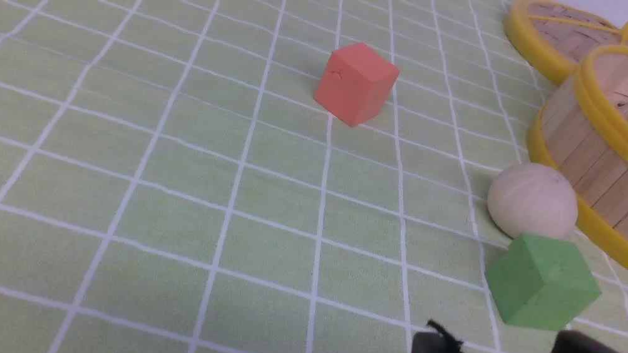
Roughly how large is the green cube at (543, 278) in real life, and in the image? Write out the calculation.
True size ≈ 5.2 cm
Opposite edges: (501, 316), (578, 249)
Apparent size = √((578 − 501)² + (316 − 249)²) = 102 px
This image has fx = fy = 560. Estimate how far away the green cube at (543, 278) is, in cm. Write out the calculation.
Depth = focal length × true size / apparent size = 560 × 5.2 / 102 = 28.5 cm
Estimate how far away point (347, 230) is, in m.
0.299
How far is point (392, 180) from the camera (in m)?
0.343
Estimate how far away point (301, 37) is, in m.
0.428
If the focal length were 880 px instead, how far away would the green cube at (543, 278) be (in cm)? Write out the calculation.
Depth = focal length × true size / apparent size = 880 × 5.2 / 102 = 44.9 cm
